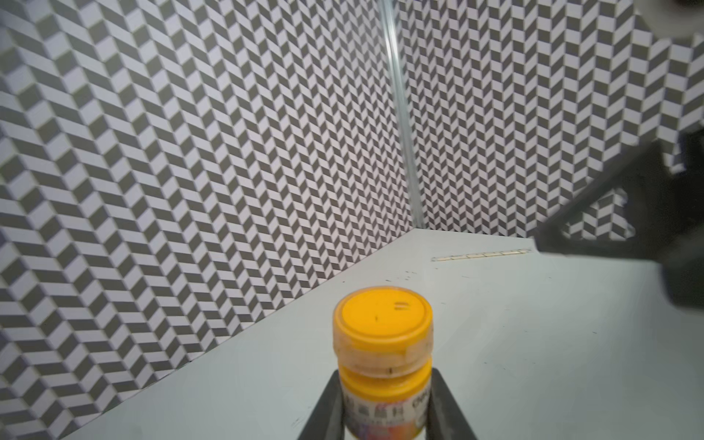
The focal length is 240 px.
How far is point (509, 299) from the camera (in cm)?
41.6
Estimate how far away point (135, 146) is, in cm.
39.3
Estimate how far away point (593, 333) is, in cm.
32.3
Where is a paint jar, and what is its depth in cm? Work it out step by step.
Location: (382, 318)
Edge pixels: (338, 363), (431, 363)
Apparent size = 431 - 338 = 93 px
True size ≈ 3.0 cm
Distance = focal length * true size / apparent size = 240 * 3.0 / 93 = 7.7 cm
